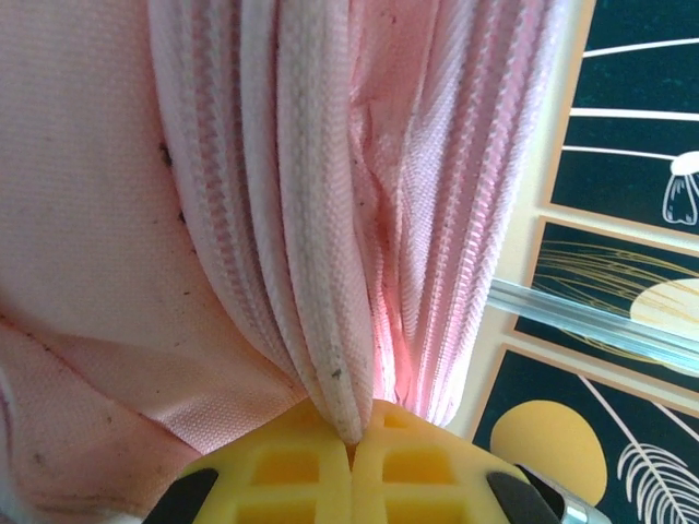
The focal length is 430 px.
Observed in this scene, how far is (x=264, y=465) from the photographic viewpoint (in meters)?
0.068

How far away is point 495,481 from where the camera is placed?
61mm

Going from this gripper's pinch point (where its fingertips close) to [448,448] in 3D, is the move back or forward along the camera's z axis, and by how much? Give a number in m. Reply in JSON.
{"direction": "back", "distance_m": 0.023}

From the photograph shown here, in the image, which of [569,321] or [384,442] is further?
[569,321]

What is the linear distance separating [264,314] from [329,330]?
0.47 inches

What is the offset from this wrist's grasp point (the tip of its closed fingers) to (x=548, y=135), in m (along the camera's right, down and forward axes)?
(0.250, -0.195, 0.442)

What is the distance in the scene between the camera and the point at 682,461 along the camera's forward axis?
67.2 cm

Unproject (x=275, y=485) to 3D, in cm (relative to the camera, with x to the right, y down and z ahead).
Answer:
(-1.0, 3.1, 6.1)

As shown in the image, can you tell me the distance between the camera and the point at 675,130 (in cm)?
46.1

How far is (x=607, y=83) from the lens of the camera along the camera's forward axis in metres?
0.454

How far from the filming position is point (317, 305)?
6.6 centimetres

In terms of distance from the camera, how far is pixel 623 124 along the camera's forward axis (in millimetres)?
483

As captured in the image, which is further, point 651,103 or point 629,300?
point 629,300

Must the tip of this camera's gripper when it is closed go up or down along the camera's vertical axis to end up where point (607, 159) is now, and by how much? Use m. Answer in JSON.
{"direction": "up", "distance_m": 0.163}

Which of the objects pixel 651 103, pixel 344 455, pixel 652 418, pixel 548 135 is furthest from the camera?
pixel 652 418

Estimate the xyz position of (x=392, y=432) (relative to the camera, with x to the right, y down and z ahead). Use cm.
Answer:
(0.8, 2.9, 7.5)

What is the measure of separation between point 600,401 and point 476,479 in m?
0.824

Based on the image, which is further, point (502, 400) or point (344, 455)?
point (502, 400)

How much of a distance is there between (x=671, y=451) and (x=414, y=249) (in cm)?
84.1

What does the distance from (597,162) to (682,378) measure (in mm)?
459

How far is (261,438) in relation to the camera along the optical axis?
7.4 cm

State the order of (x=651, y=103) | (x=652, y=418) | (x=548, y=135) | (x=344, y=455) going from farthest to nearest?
1. (x=652, y=418)
2. (x=548, y=135)
3. (x=651, y=103)
4. (x=344, y=455)

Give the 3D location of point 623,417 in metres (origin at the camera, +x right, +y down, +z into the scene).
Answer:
(0.464, 0.258, 0.720)

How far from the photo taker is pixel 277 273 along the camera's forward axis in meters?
0.067

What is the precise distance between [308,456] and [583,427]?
0.808m

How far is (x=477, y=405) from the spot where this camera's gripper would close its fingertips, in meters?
0.755

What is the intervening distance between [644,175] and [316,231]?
1.955 feet
